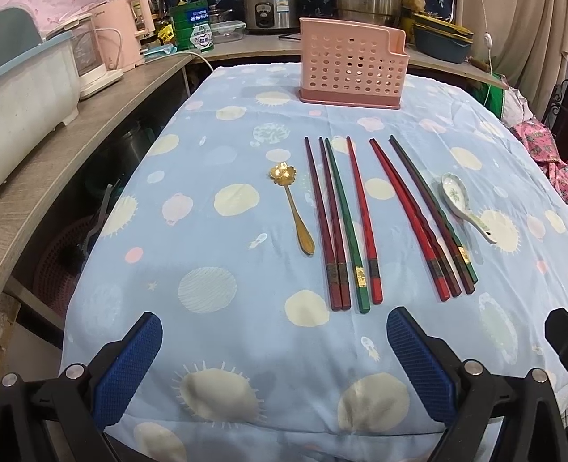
Q1. how far is it the gold flower-bowl spoon at 295,209 to the white ceramic spoon at 466,207
A1. 198 mm

Q2. Which is more close to camera, the pink kettle at 124,36 or the white ceramic spoon at 466,207?
A2. the white ceramic spoon

Q3. What's the spatial distance between the point at 281,261 and the pink kettle at 124,36?
A3. 766 mm

Q4. Which is the closer of the two, the gold flower-bowl spoon at 295,209 or the pink perforated utensil holder at 353,63?
A4. the gold flower-bowl spoon

